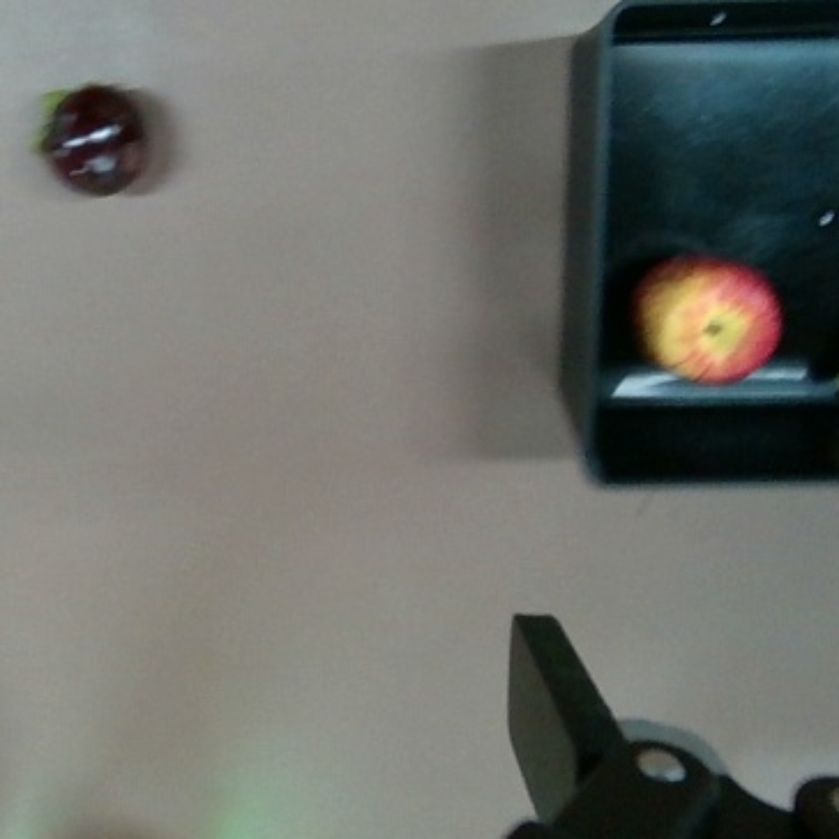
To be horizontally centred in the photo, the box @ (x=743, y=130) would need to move left.
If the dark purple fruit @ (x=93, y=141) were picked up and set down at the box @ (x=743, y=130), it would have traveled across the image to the right.
